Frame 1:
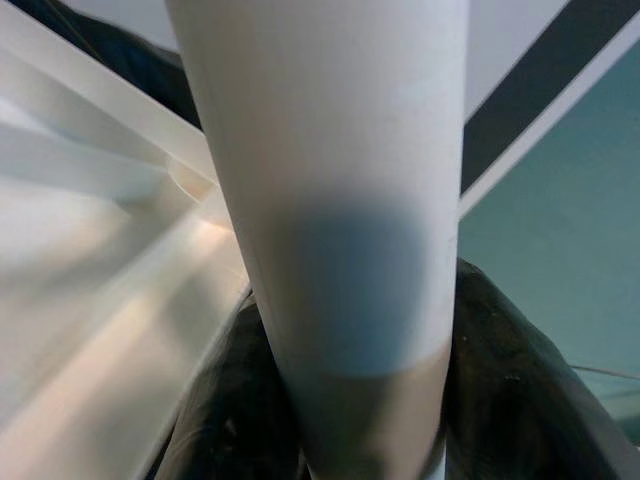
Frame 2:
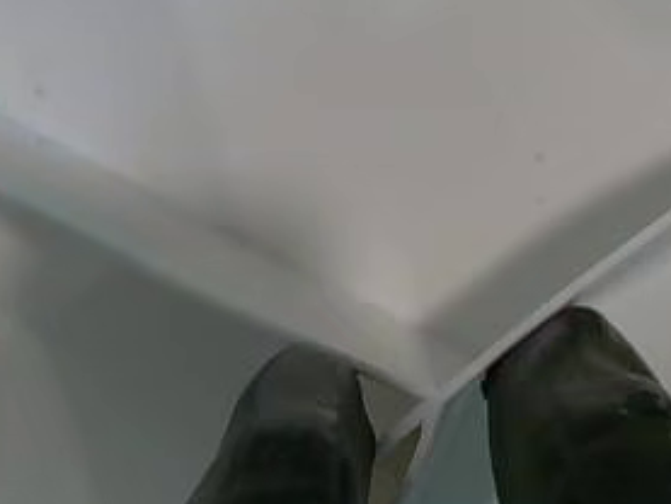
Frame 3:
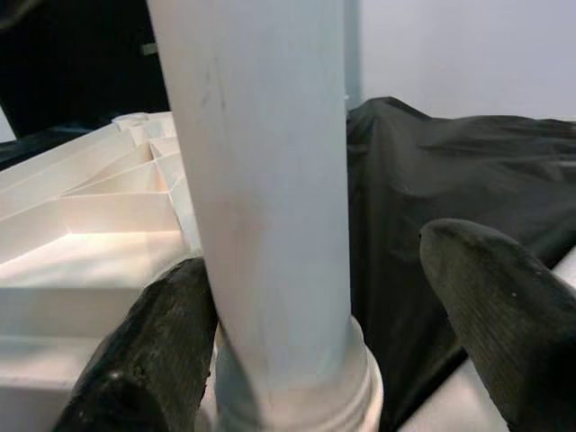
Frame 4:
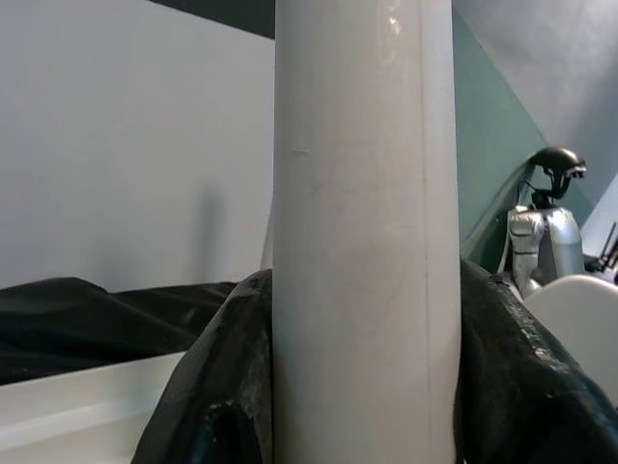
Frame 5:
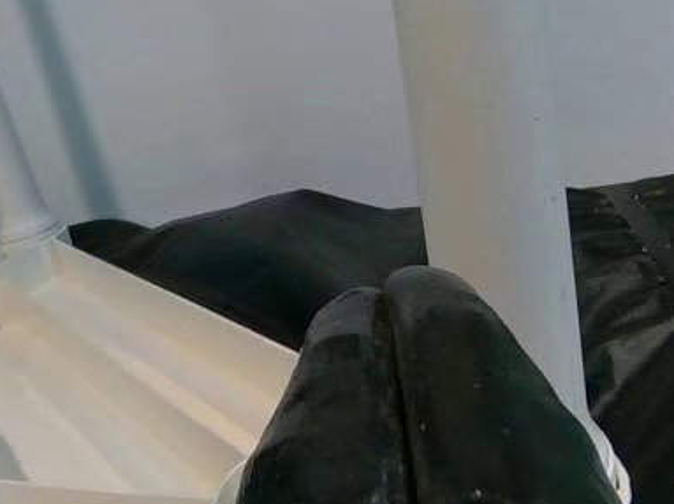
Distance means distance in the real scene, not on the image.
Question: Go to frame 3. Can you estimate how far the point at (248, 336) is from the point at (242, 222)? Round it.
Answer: 1 inch

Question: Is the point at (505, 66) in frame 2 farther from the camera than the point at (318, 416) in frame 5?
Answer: Yes

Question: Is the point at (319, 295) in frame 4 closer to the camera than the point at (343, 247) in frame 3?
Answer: Yes

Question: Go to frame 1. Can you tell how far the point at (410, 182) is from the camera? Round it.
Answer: 2 inches

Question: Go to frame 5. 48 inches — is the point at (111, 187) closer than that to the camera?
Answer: Yes

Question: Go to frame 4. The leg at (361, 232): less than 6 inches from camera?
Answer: Yes

